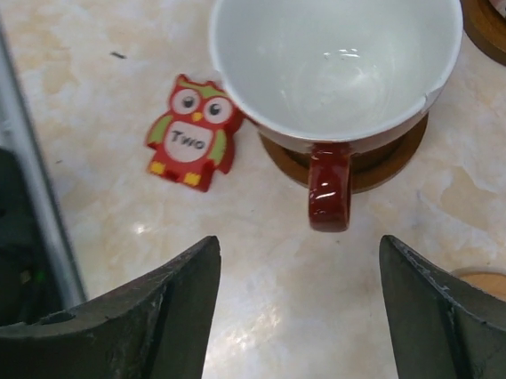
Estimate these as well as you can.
<question>Advising a photographer using on-camera flash on two matching objects: which risks being overexposed, the red mug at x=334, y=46 or the glossy handle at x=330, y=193?
(a) the red mug
(b) the glossy handle</question>
<answer>b</answer>
<question>Does a band rising from the image's bottom edge touch the red mug before it touches the glossy handle?
(a) no
(b) yes</question>
<answer>a</answer>
<question>If the image were displayed upside down on a monitor, which of the glossy handle or the red mug would a viewer see further up the screen?
(a) the glossy handle
(b) the red mug</question>
<answer>a</answer>
<question>If the camera had to face away from the red mug, which way would it rotate, right or left?
(a) left
(b) right</question>
<answer>a</answer>
<question>Rebuilding this photo as paper cutout layers, should the glossy handle be placed behind the red mug?
(a) yes
(b) no</question>
<answer>b</answer>
